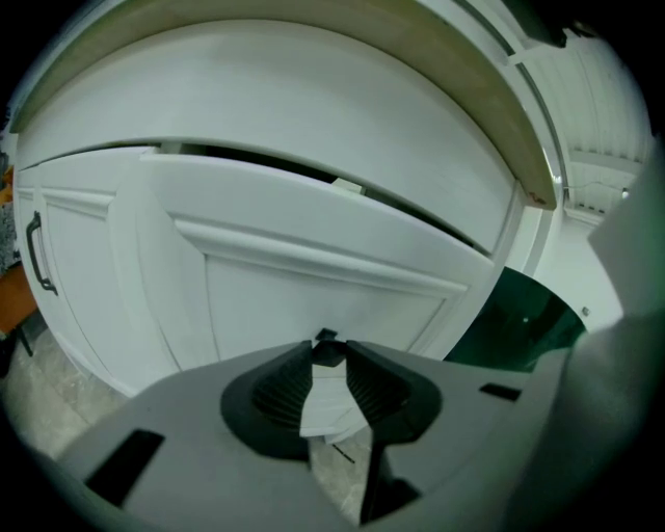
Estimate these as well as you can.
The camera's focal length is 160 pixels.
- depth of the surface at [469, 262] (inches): 5.0
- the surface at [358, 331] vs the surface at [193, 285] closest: surface at [193, 285]
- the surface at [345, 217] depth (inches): 3.9
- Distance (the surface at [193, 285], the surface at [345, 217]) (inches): 5.0
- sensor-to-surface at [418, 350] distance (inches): 6.2
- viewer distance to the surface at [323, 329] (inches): 5.0
